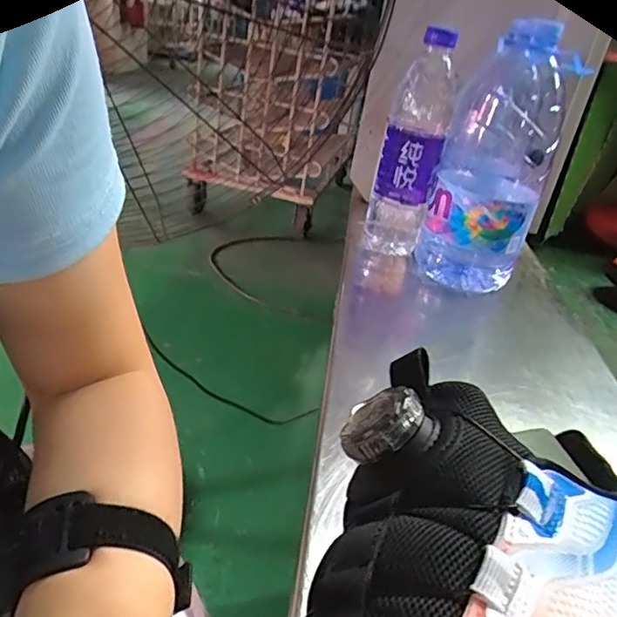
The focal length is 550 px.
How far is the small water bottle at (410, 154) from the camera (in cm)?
57.7
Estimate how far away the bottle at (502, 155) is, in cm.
55.0
